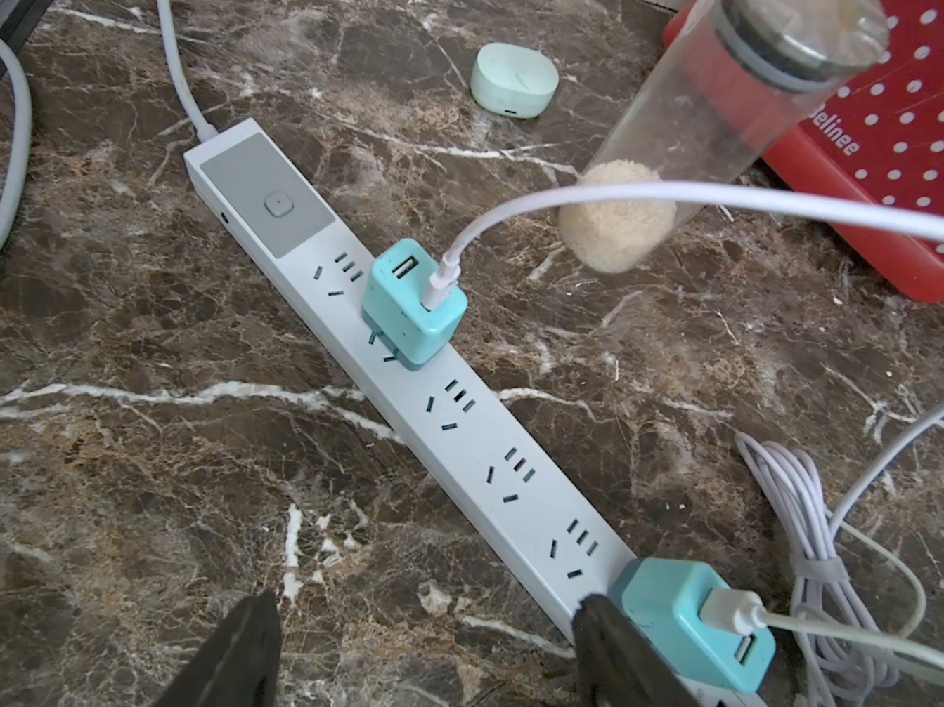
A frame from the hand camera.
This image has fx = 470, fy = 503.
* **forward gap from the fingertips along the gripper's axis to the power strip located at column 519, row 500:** 10.6 cm
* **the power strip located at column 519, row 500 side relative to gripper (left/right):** right
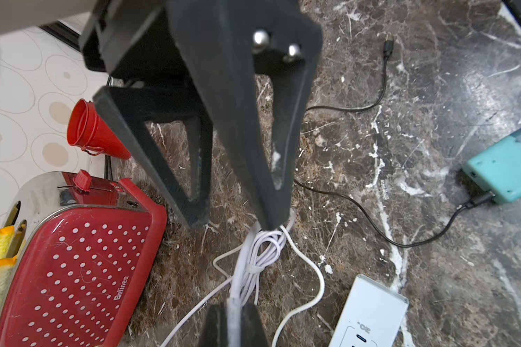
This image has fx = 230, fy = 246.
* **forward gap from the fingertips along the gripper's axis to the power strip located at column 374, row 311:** 7.7 cm
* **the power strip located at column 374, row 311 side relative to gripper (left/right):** right
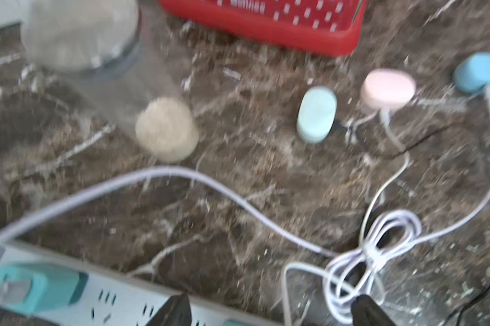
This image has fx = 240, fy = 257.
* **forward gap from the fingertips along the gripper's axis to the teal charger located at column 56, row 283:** 6.5 cm
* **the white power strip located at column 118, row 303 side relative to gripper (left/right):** left
